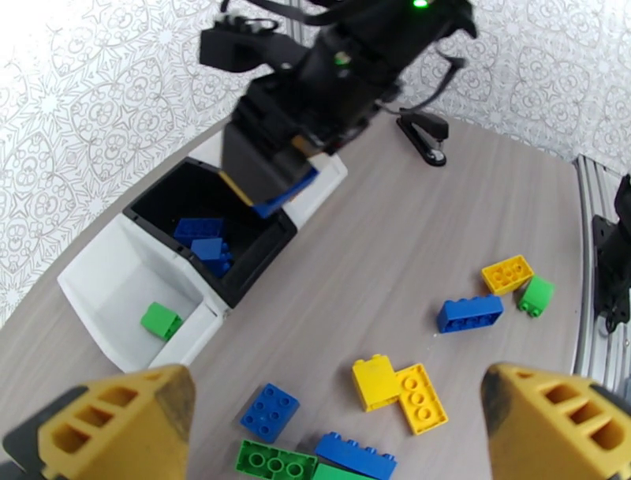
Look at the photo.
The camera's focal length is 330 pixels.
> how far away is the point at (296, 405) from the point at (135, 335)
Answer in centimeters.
20.1
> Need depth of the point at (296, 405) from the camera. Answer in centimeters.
25.5
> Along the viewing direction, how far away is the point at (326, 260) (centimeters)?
37.9
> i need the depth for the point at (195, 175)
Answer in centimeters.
40.3
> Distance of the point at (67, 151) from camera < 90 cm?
Yes
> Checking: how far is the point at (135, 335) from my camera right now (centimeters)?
30.8
